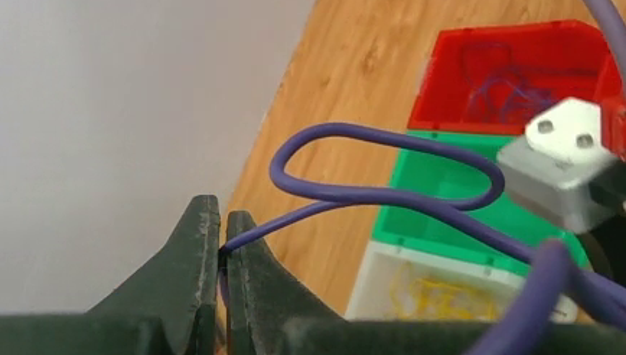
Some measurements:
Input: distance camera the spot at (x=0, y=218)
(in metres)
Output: 0.653 metres
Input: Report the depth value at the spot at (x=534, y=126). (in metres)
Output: 0.255 metres
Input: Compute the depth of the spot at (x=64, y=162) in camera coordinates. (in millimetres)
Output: 700 millimetres
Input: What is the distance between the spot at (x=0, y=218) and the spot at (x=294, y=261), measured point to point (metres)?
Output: 0.350 metres
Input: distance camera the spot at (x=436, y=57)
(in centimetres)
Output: 67.8 centimetres
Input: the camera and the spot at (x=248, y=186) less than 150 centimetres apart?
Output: yep
